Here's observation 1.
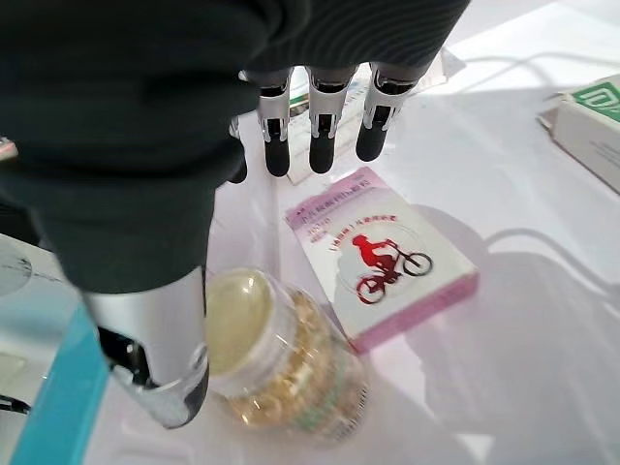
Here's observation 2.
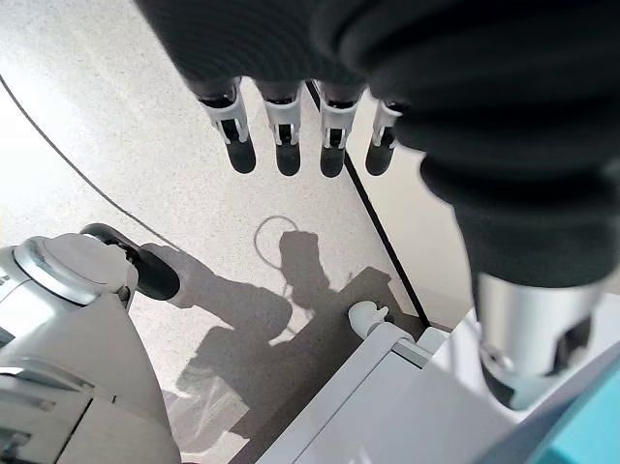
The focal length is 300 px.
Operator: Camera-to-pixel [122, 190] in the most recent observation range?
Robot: about 58.3 cm
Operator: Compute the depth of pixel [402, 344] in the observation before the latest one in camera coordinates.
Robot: about 14.5 cm
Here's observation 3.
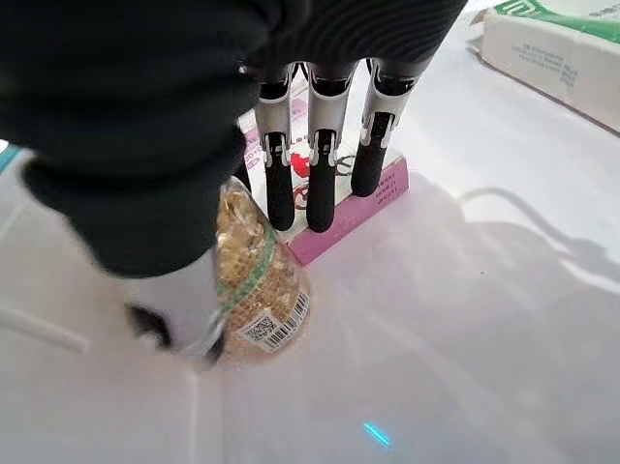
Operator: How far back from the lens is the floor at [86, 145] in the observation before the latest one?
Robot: about 55.3 cm
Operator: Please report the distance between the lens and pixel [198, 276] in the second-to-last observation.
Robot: about 66.5 cm
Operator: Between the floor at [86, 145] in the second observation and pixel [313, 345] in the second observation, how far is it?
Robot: about 66.4 cm
